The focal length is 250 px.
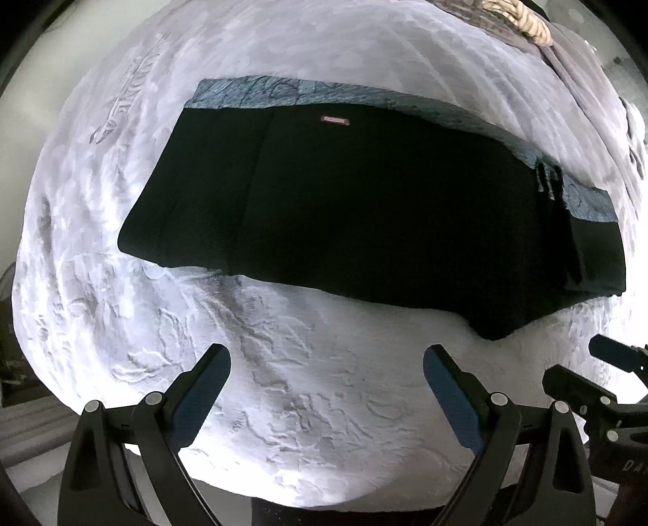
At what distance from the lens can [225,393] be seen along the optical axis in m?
0.159

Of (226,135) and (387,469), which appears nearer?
(387,469)

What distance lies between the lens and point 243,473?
0.143 meters

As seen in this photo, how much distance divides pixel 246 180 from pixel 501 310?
0.735 ft

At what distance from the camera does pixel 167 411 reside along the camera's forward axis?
0.058 metres

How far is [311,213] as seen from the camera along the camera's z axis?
0.169 m

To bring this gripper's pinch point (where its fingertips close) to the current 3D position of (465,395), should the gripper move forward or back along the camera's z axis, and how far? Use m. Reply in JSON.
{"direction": "back", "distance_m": 0.065}

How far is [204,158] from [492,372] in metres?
0.302

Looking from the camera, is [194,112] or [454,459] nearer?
[454,459]

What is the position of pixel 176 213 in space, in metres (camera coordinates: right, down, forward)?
(-0.114, -0.049, 0.165)

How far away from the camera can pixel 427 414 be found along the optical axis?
156 mm

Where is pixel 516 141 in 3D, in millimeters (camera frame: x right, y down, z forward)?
(209, -145, 179)

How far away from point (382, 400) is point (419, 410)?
32 mm

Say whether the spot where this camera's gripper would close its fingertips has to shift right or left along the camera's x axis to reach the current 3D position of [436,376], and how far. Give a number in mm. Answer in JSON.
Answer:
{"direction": "right", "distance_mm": 47}

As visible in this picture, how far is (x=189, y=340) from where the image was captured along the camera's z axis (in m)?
0.166

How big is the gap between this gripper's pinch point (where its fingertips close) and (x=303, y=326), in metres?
0.043

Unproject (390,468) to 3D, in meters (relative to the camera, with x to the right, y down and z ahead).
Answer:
(0.052, 0.149, 0.145)

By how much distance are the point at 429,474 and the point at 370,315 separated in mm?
148

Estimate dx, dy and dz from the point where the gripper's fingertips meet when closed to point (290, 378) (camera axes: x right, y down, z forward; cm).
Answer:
(-2.2, 3.6, 3.2)

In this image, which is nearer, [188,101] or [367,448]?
[367,448]

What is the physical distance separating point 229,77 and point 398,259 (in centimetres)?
27.5

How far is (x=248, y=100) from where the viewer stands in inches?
7.19

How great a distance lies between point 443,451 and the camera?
0.483 ft

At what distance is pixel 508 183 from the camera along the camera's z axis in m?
0.177

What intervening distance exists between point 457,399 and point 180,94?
369 mm
